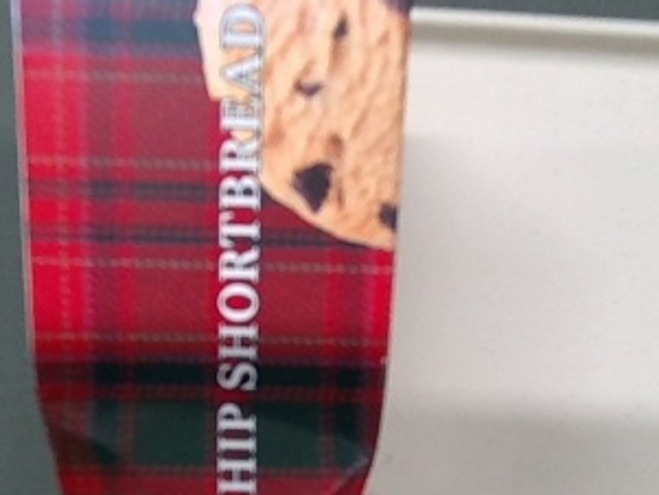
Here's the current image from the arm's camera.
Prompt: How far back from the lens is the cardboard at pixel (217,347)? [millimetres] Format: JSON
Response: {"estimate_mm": 92}

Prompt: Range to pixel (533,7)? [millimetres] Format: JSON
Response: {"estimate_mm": 236}

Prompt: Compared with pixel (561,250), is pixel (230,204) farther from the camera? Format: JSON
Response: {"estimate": false}

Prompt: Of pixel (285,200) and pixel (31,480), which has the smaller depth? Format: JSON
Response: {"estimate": "pixel (285,200)"}

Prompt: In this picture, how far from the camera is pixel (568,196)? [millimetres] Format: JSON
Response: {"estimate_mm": 238}

